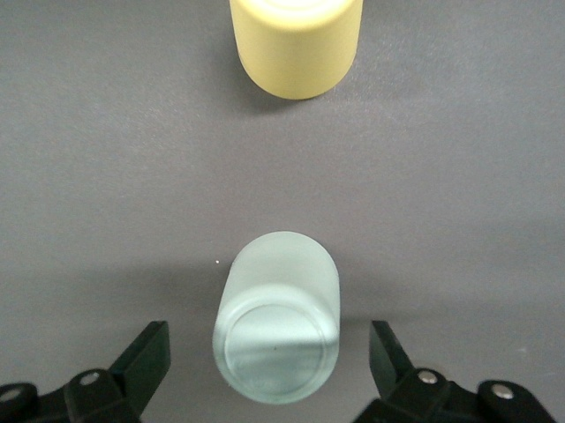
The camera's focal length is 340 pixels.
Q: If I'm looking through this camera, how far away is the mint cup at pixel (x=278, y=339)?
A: Estimated at 13.4cm.
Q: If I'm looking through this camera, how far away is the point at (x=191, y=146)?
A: Estimated at 22.4cm.
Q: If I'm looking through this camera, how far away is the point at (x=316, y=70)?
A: Estimated at 18.5cm.
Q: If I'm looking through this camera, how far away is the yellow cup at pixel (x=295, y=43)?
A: Estimated at 15.7cm.
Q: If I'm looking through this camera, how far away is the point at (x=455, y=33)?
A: Estimated at 21.3cm.
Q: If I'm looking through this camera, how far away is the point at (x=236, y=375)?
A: Estimated at 13.6cm.
